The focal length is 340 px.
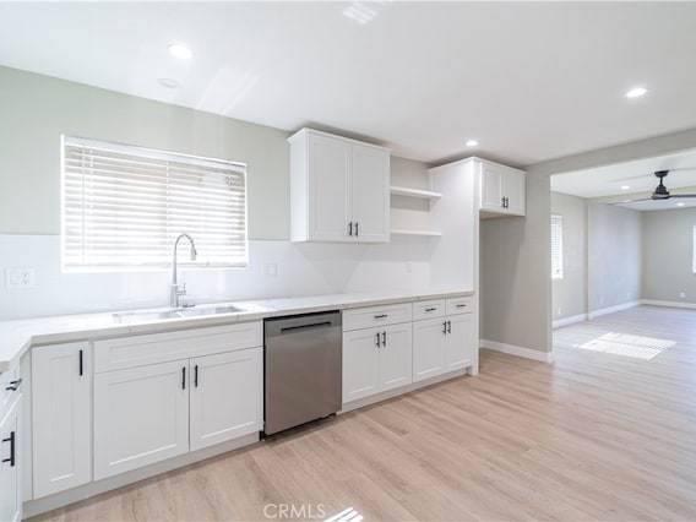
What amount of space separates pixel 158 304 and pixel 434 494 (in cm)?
224

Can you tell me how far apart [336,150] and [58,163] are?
1981mm

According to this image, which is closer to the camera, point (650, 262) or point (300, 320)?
point (300, 320)

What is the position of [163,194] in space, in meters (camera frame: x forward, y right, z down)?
(2.73, -1.42, -0.52)

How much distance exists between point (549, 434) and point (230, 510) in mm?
2211

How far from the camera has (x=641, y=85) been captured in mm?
2287

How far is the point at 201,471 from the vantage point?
216 centimetres

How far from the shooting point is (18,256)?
7.26 ft

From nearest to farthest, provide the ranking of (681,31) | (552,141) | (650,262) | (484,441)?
(681,31) < (484,441) < (552,141) < (650,262)

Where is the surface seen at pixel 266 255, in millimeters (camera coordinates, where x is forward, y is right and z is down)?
(3095, -718, -49)

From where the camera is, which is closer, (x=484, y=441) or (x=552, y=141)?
(x=484, y=441)

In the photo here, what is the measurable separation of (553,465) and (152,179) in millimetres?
3418

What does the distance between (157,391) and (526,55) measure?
2919mm

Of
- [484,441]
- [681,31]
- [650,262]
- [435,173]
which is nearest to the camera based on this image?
[681,31]

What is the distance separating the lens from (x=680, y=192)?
624 centimetres

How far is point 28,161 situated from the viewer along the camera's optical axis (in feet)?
7.40

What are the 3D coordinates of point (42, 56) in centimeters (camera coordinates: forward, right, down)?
(210, -178, -119)

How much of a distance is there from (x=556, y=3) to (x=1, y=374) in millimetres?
2841

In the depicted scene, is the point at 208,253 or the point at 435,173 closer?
the point at 208,253

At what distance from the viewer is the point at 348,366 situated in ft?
9.34

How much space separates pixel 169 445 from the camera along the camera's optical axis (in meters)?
2.11

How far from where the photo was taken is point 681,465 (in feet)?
6.83

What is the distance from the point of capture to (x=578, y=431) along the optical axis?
252cm
